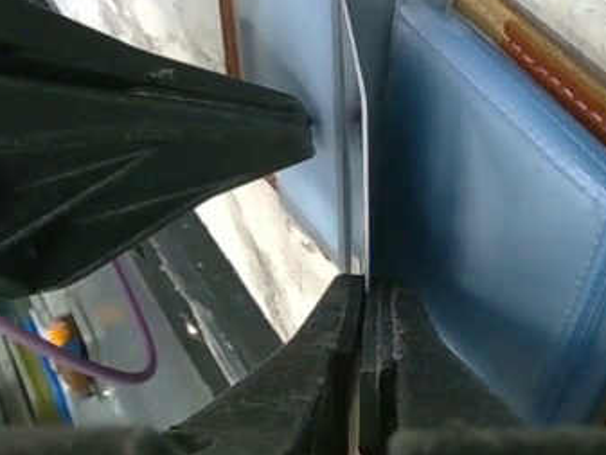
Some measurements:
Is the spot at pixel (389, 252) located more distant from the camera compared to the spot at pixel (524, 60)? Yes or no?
yes

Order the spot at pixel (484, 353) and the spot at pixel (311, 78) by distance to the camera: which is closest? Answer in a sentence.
That would be the spot at pixel (484, 353).

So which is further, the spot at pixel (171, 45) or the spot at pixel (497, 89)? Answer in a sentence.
The spot at pixel (171, 45) sits farther back.

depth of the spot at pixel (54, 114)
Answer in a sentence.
I'd estimate 0.157 meters.

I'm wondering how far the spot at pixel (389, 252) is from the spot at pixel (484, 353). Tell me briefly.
Best guess: 0.031 meters.

